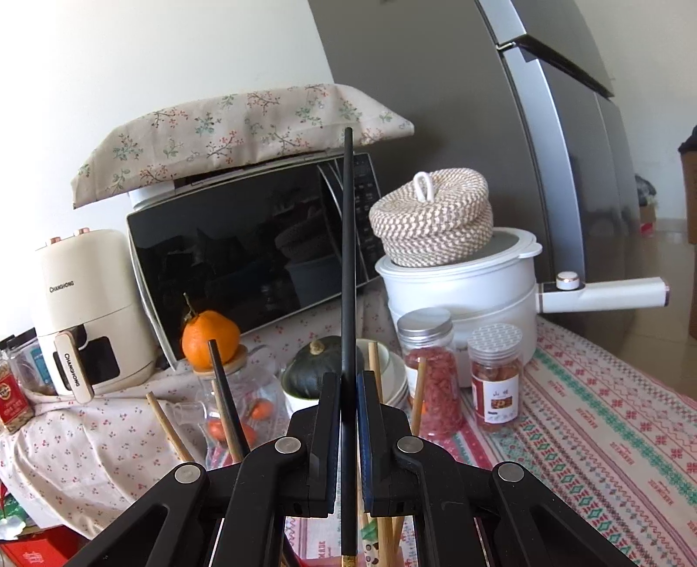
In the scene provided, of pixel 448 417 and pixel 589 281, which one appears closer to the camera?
pixel 448 417

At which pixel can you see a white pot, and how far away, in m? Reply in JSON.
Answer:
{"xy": [471, 297], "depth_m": 0.351}

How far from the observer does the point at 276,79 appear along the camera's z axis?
78.8 centimetres

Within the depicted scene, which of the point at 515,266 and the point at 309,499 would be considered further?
the point at 515,266

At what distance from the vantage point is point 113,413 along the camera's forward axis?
402 mm

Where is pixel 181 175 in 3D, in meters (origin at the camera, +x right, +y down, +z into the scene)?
(-0.245, -0.171, 0.399)

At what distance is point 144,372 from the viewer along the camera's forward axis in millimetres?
489

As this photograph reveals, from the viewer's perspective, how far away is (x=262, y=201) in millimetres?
494

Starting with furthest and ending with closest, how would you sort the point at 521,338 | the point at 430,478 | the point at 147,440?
the point at 147,440 → the point at 521,338 → the point at 430,478

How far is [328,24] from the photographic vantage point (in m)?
0.73

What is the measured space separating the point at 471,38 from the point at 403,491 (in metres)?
0.69

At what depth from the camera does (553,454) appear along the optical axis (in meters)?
0.25

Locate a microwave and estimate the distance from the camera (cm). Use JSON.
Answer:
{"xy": [262, 249], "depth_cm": 50.7}

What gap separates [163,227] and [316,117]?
0.31m

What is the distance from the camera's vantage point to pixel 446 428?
0.33 m

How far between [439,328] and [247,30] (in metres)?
1.03

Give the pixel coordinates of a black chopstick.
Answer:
(347, 262)

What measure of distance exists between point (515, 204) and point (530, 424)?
0.41 meters

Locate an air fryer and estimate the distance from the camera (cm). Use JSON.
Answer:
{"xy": [83, 314], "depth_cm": 39.9}

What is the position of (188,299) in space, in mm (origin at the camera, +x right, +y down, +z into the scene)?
(-248, 10, 450)

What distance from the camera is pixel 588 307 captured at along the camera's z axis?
0.35m
